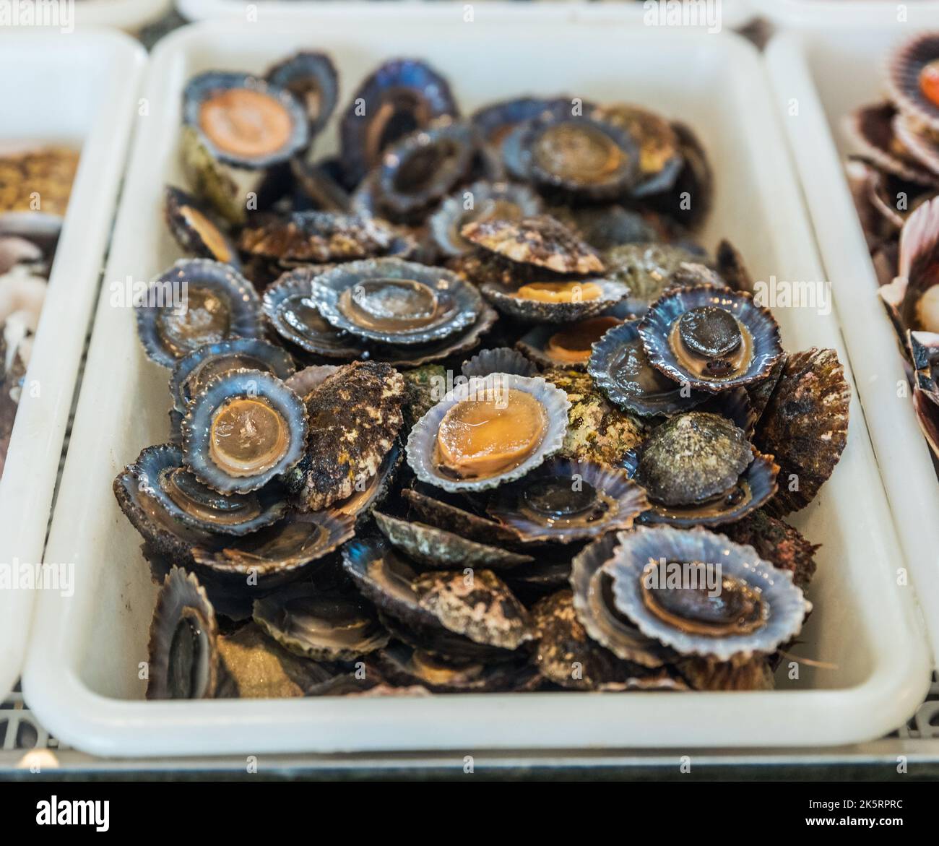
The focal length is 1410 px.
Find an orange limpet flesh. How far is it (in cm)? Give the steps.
Pixel: (490, 433)
Edges: (437, 458), (544, 407)
Apparent size = √((544 − 437)² + (458 − 407)²) = 119 px
Real size ≈ 3.2 cm
Distance = focal length × real size / apparent size = 1410 × 3.2 / 119 = 37.9 cm
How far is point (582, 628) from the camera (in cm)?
35.1
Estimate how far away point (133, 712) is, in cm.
33.7
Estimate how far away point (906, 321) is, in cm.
42.2
